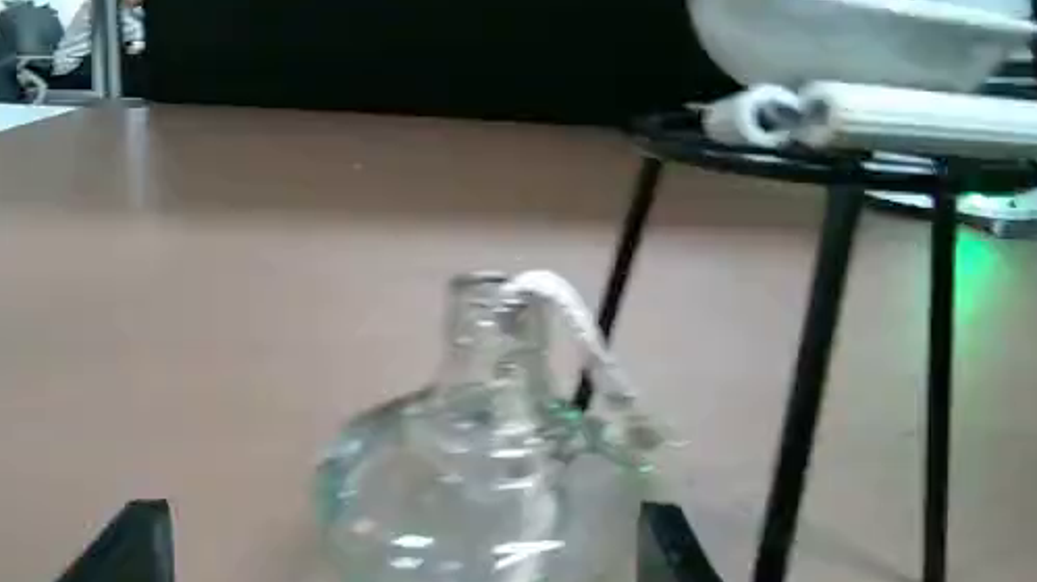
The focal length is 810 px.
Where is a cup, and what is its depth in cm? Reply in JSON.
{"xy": [844, 23], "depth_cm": 13.1}
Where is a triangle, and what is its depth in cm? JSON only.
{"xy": [886, 115], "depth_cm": 13.4}
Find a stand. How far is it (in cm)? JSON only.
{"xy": [817, 287], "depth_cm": 15.5}
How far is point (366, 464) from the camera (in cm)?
18.1
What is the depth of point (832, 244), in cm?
15.0
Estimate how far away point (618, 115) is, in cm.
138.0
